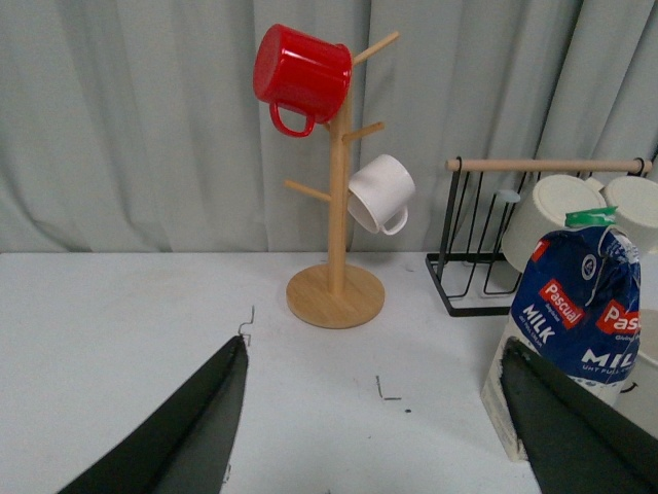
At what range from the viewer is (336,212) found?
0.463 metres

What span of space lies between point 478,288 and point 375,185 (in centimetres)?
21.6

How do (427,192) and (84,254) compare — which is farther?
(84,254)

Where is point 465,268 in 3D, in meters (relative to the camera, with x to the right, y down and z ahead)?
(0.199, 0.021, 0.600)

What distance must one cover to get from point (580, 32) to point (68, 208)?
675mm

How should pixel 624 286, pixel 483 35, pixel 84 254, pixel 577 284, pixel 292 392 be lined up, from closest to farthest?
1. pixel 624 286
2. pixel 577 284
3. pixel 292 392
4. pixel 483 35
5. pixel 84 254

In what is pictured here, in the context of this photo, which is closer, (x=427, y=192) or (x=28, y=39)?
(x=28, y=39)

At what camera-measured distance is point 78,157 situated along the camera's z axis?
50.7cm

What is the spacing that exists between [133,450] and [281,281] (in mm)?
507

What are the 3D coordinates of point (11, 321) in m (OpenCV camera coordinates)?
(-0.383, 0.082, 0.490)

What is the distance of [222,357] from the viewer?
0.295ft

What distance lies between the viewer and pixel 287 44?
1.118 ft

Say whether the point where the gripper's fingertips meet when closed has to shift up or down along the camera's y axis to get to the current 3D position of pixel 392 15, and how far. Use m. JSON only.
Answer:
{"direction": "up", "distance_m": 0.272}

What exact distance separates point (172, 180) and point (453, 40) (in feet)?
1.244

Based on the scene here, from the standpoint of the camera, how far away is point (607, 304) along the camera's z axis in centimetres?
25.7

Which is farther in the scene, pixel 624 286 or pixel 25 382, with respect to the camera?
pixel 25 382

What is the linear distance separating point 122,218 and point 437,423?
48.1 centimetres

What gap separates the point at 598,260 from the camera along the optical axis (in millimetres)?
270

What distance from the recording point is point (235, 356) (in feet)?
0.306

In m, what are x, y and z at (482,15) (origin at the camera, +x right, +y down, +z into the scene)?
(0.170, -0.263, 0.450)

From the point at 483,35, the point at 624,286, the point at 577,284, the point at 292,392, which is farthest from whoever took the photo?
the point at 483,35

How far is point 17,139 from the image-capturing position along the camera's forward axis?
0.500 metres

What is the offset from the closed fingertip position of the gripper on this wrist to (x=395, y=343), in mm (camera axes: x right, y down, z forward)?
(67, 81, 369)

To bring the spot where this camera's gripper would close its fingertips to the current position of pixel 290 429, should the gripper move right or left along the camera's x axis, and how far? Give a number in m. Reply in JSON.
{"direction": "left", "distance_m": 0.044}

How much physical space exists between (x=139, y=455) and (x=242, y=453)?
0.325 m

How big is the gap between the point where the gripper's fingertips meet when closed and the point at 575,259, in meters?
0.258

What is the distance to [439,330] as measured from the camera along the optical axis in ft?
1.606
